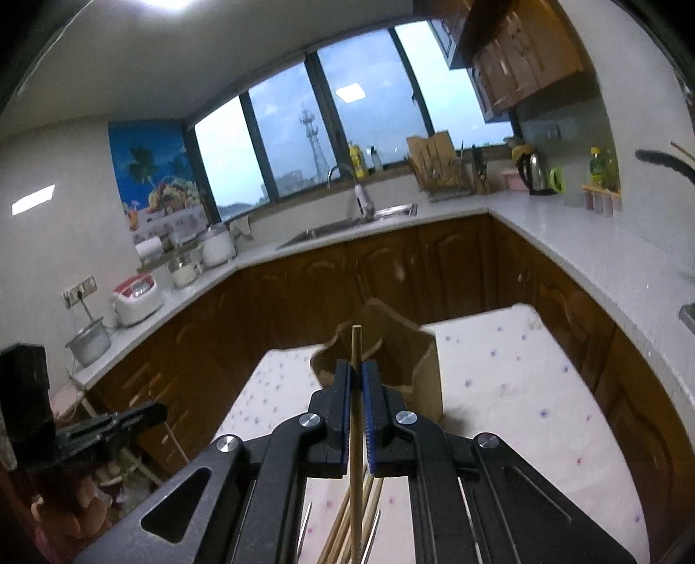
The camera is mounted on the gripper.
Operator: At what distance from the camera does the point at x=364, y=168 appear? Roughly is fine.
Robot: 159 centimetres.
Operator: At what distance from the camera does the point at x=435, y=218 appear? Roughly is fine.
Robot: 111 centimetres.
Operator: At what distance from the camera does the point at x=135, y=279 appear? Roughly is fine.
Robot: 100 centimetres.
Operator: At what distance from the camera does the point at x=391, y=253 appear? Roughly is fine.
Robot: 123 centimetres.
Operator: At what distance from the camera does the point at x=346, y=187 appear? Roughly is fine.
Robot: 165 centimetres.
Operator: At what distance from the camera does the point at x=473, y=425 appear? Roughly is fine.
Robot: 30 centimetres.
Operator: What's the z-distance of the point at x=320, y=424 from the camera? Roughly is fine.
Robot: 7 centimetres.
